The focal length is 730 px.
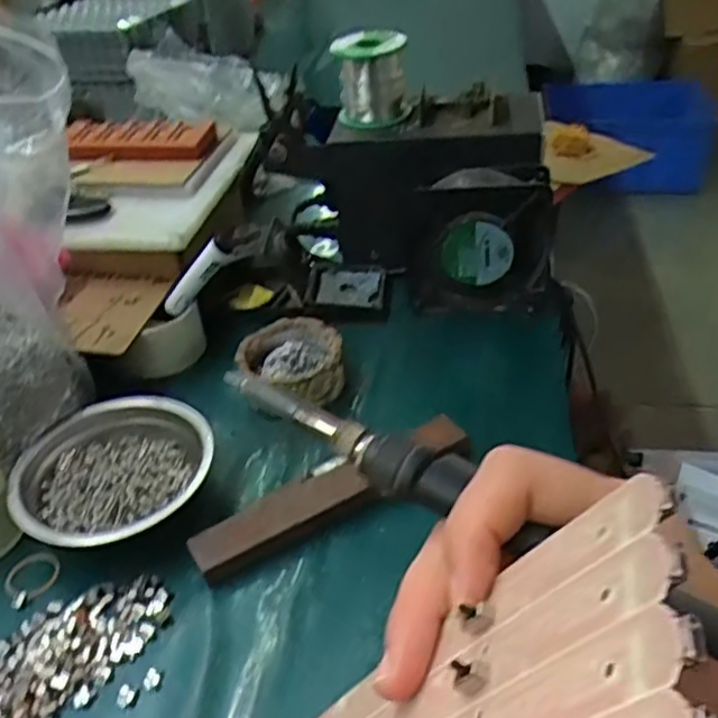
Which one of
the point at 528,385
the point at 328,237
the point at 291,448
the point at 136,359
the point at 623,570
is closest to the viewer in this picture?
the point at 623,570

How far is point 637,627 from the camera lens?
13.8cm

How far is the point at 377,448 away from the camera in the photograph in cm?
23.0

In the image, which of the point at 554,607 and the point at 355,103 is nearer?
the point at 554,607

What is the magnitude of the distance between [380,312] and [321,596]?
0.313 m

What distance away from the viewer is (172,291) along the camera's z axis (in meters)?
0.627

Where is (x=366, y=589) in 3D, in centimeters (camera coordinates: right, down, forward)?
(0.4, 13.3, 42.2)

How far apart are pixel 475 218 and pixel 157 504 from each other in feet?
1.156

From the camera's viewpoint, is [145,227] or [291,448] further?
[145,227]

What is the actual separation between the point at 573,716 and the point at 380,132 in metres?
0.629

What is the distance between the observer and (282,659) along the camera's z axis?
1.329ft

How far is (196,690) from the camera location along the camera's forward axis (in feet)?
1.288

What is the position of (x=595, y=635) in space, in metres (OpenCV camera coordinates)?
(0.047, 0.055, 0.147)

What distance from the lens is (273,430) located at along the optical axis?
1.856 ft

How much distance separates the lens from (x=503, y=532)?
199 mm

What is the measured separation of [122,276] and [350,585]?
0.387 m

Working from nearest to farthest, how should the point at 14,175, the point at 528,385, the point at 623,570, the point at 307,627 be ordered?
1. the point at 623,570
2. the point at 307,627
3. the point at 14,175
4. the point at 528,385

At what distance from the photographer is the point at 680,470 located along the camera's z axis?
0.966 meters

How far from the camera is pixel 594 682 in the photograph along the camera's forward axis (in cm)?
14.1

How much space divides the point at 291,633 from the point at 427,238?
37.2 centimetres

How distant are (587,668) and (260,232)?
0.587m

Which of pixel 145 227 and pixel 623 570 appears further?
pixel 145 227

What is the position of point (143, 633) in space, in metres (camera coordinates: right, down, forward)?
(-0.124, 0.158, 0.422)
